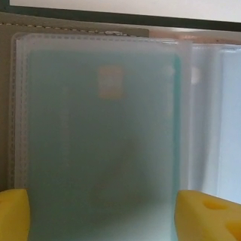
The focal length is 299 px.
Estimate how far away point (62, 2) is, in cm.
10.5
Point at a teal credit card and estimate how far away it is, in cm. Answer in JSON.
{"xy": [99, 139], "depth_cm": 10.3}
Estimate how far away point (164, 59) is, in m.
0.109
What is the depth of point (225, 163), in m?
0.116
